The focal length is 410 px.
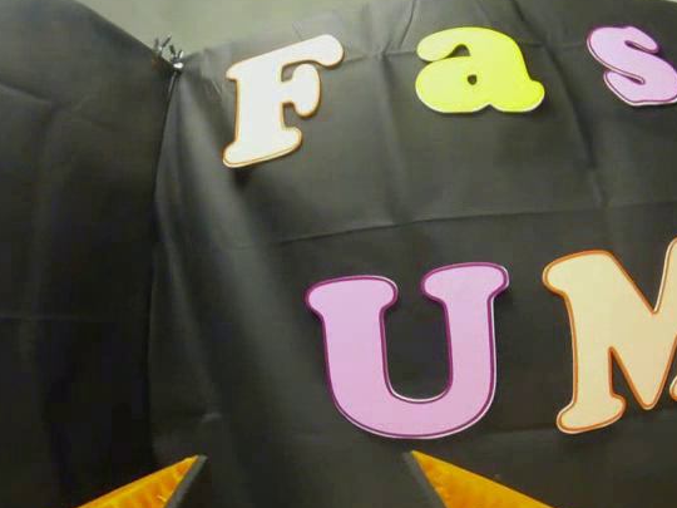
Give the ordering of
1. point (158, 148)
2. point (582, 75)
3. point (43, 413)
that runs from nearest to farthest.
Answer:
1. point (43, 413)
2. point (582, 75)
3. point (158, 148)

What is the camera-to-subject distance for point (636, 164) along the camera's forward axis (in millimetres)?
486

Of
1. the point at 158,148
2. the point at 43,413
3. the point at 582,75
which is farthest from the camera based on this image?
the point at 158,148

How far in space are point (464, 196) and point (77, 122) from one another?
646 mm

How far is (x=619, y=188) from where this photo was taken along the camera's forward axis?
0.49 metres

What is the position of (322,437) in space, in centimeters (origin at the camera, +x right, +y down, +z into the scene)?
(-2.1, 32.6, 56.1)

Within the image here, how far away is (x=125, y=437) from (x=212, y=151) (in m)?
0.62

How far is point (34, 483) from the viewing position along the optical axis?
1.055ft

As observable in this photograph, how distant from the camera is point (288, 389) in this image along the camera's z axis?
0.59m

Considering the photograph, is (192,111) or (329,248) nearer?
(329,248)

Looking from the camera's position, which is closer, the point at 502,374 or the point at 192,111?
the point at 502,374

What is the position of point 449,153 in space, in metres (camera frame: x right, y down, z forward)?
(0.175, -0.180, 0.590)

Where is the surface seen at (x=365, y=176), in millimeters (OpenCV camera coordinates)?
(44, -141, 623)

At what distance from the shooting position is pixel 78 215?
0.52 m

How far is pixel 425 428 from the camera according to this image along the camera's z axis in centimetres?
51.9

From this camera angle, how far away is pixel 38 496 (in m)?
0.32

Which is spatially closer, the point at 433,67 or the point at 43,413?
the point at 43,413

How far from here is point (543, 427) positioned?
0.46 metres

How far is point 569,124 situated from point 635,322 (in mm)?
360

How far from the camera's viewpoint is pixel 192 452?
613 mm

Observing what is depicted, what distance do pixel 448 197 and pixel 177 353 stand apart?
1.807ft

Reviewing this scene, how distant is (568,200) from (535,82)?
0.820ft

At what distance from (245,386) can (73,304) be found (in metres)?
0.32
